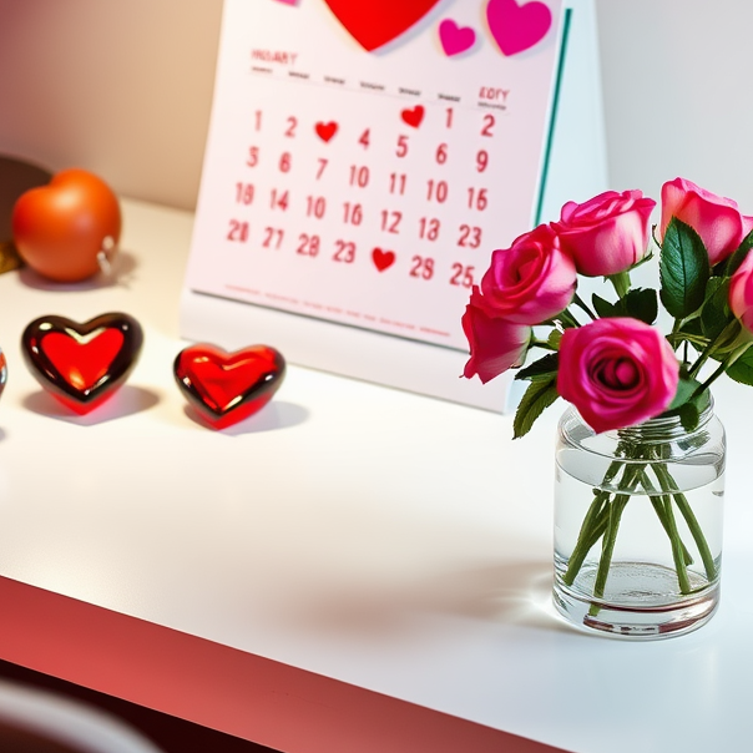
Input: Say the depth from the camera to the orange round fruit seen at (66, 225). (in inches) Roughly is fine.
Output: ~55 in.
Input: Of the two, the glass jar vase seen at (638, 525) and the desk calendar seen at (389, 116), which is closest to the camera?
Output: The glass jar vase.
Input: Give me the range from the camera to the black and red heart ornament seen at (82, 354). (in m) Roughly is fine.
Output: ~1.29 m.
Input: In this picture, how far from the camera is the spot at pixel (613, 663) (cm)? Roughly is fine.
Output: ~111 cm.
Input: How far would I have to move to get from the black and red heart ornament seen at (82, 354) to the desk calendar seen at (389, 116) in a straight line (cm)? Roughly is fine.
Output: ~20 cm.
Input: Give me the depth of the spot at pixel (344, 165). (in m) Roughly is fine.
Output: ~1.33 m.
